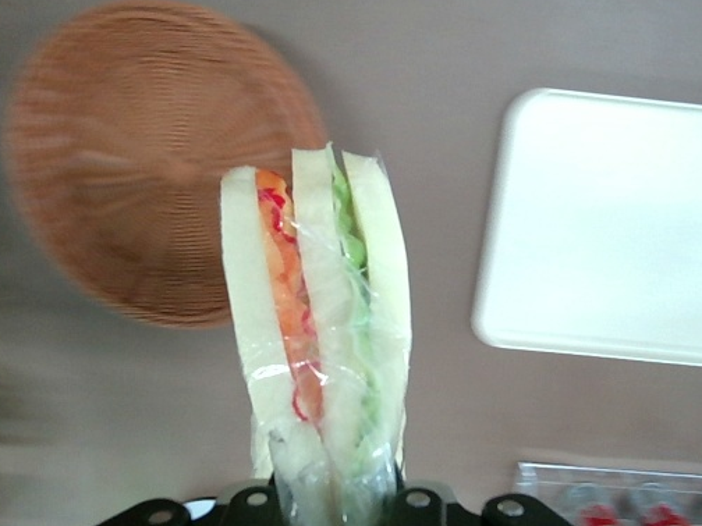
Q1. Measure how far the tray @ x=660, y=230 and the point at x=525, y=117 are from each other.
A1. approx. 0.182 m

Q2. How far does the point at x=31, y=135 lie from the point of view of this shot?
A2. approx. 0.514 m

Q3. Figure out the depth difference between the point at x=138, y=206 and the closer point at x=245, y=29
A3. approx. 0.103 m

